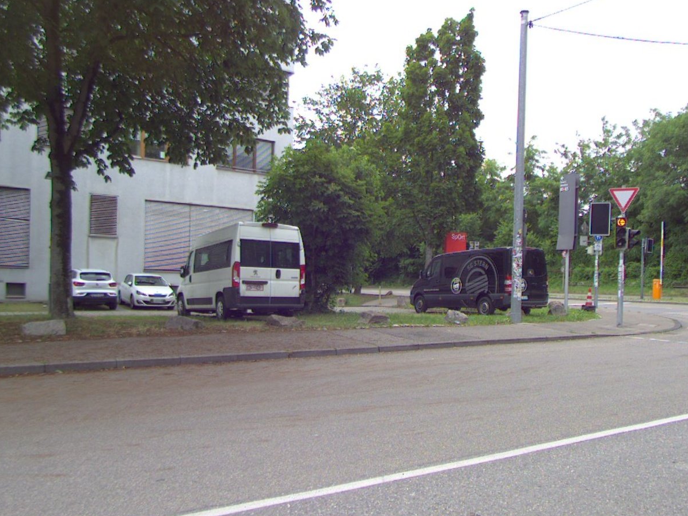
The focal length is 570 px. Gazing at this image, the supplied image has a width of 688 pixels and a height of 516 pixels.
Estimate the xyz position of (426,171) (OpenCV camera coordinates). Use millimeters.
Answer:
(4368, -4346, 30044)

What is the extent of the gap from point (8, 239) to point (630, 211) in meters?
45.6

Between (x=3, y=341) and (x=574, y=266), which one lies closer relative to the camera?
(x=3, y=341)

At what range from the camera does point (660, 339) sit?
13538 millimetres

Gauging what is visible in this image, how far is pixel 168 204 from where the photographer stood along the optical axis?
1145 inches

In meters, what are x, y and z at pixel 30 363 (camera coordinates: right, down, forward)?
(-4.64, 1.50, 8.33)

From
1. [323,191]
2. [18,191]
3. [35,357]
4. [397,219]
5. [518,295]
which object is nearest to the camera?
[35,357]

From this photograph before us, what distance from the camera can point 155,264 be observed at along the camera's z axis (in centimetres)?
2878

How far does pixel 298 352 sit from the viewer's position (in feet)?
34.3

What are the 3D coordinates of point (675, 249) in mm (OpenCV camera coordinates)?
(24998, -621, 42926)

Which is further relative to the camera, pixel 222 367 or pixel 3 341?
pixel 3 341

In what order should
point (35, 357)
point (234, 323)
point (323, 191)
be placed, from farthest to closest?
point (323, 191)
point (234, 323)
point (35, 357)

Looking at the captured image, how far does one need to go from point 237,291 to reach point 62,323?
4.00 m

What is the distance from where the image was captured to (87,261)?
26.9 meters

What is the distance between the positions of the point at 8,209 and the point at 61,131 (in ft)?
52.6

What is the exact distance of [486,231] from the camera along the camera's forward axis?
64.9m

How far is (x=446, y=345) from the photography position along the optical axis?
11.8 m

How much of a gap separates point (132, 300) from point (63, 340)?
14200mm

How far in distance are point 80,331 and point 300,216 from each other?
8.31 m

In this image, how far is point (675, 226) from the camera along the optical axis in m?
40.1

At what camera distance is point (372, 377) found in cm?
822

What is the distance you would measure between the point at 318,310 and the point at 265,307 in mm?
3145

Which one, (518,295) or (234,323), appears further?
(518,295)
